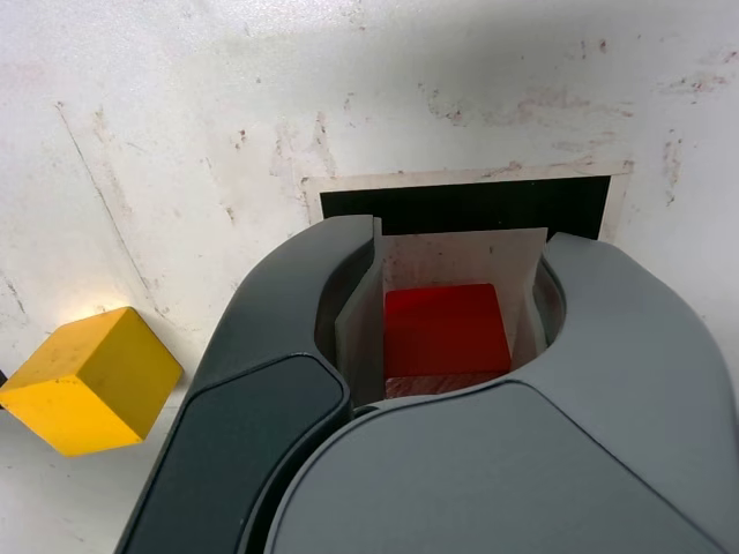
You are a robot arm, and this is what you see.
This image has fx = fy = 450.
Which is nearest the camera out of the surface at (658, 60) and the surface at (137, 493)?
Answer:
the surface at (658, 60)
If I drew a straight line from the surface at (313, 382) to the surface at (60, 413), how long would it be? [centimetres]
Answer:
around 14.8 cm
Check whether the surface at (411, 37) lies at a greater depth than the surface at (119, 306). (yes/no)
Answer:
no
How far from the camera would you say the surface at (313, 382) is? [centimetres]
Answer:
around 7.1 cm
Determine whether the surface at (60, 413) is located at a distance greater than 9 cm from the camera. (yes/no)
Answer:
yes
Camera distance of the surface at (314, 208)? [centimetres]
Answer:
around 16.0 cm
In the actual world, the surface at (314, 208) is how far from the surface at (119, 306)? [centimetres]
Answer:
around 9.9 cm
